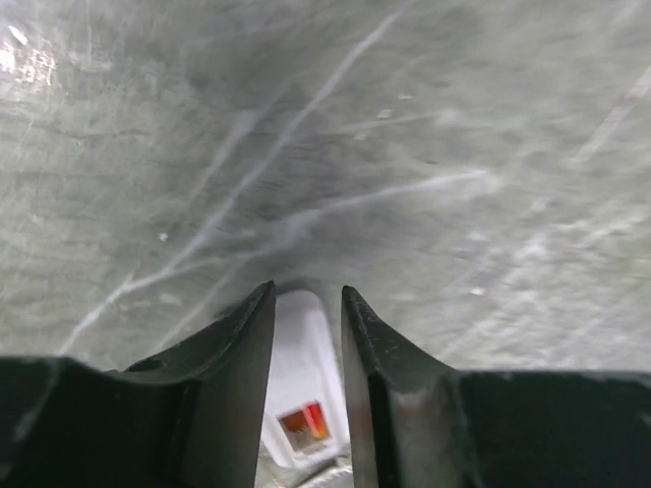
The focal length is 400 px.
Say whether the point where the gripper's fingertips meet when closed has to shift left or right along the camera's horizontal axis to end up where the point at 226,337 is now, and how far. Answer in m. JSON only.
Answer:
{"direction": "left", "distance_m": 0.017}

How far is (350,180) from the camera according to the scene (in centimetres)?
14.5

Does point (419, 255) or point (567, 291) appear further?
point (567, 291)

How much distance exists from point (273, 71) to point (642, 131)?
17.8 centimetres

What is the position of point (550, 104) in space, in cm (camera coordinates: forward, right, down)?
(15.5, 8.9, -5.6)

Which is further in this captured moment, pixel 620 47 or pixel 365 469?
pixel 620 47

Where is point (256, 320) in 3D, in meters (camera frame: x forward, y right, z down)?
(0.110, -0.019, 0.020)

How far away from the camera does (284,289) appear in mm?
168

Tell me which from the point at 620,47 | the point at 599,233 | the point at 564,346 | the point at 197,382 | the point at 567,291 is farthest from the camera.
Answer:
the point at 564,346

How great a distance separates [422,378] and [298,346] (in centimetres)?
12.7

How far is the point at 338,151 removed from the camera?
0.136m

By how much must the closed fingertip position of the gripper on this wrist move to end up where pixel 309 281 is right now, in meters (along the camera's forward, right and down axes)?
(0.020, 0.000, -0.003)

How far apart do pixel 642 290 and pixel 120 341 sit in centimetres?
34.6

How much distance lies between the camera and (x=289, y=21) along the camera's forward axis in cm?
10.7

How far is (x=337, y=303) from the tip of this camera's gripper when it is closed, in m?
0.039

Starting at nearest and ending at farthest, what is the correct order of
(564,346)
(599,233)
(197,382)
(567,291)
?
(197,382) < (599,233) < (567,291) < (564,346)

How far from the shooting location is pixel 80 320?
14.3 cm

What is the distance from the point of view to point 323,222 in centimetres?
15.3

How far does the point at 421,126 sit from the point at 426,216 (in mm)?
42

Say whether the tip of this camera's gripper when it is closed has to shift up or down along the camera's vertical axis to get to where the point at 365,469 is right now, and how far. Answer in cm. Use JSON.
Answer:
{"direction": "down", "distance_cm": 2.4}

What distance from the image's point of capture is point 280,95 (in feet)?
0.387

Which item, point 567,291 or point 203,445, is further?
point 567,291

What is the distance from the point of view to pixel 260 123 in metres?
0.121

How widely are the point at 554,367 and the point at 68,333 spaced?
1.141 feet

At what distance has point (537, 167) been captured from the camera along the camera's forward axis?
17.5 centimetres

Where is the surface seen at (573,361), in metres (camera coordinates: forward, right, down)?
(0.336, 0.212, 0.098)

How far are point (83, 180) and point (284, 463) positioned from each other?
0.189 metres
